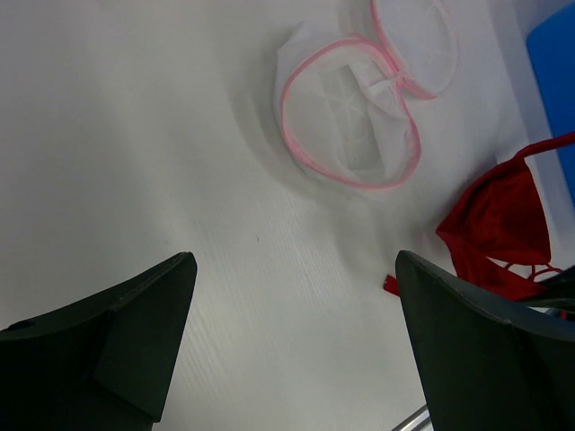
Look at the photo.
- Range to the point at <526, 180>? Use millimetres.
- 456 millimetres
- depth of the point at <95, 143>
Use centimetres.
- 29.8 centimetres
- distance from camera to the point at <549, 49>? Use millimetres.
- 501 millimetres
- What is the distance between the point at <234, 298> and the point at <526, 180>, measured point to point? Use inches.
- 15.8 inches
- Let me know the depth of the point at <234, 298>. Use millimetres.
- 341 millimetres
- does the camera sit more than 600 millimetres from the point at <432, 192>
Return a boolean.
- false
